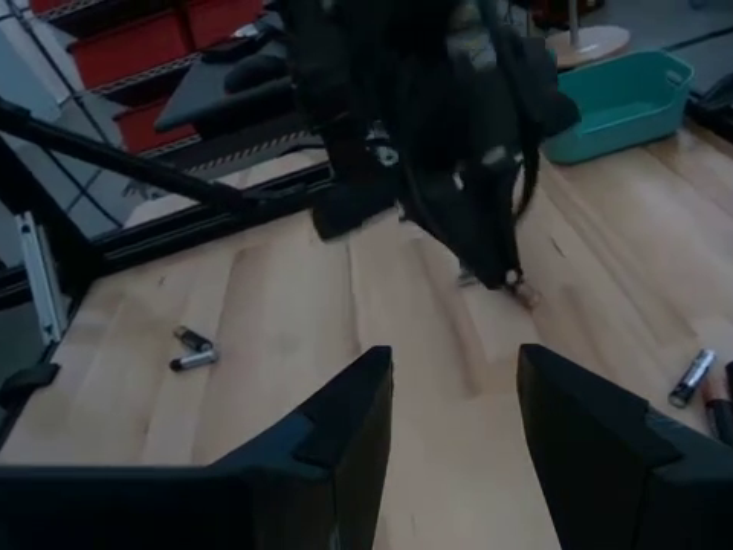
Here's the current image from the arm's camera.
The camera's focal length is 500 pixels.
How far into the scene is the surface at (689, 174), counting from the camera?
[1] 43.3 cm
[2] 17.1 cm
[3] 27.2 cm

1

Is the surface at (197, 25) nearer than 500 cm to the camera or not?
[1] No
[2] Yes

2

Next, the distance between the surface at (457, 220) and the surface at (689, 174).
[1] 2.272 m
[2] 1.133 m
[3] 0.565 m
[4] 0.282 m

4

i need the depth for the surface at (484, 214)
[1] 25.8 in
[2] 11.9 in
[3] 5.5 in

2

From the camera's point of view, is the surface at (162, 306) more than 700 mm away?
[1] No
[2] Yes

1

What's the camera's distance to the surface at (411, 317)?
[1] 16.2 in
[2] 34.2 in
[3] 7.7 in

1

